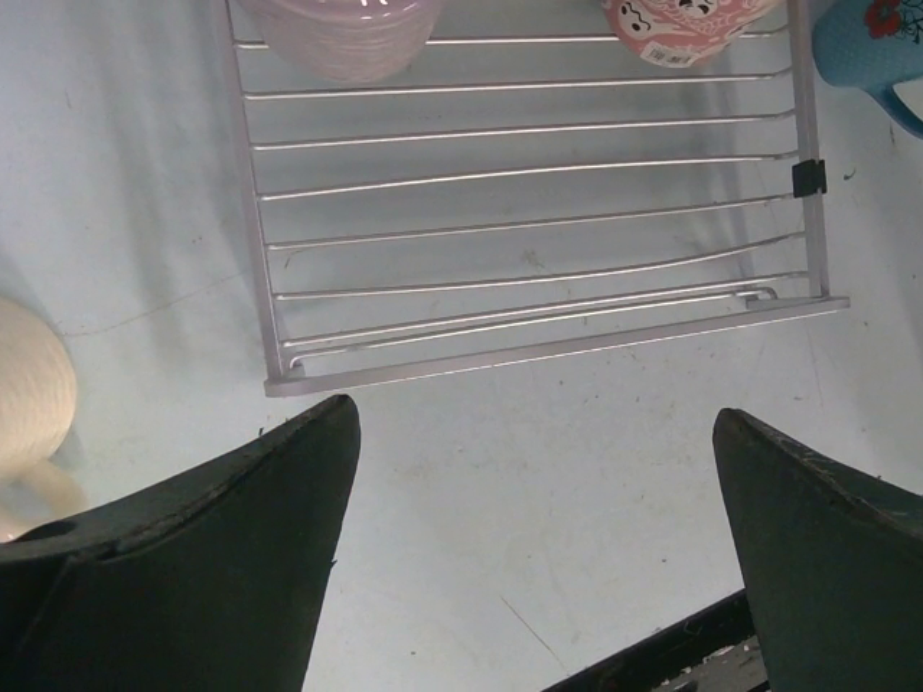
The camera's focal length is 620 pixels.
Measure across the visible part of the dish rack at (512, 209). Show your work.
Actual span ≈ 30.1 cm
Edges: (242, 199), (815, 122)
Span in pixels = √((815 - 242)² + (199 - 122)²) = 578 px
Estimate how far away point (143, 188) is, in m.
0.318
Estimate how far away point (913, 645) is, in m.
0.070
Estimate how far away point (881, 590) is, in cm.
7.6
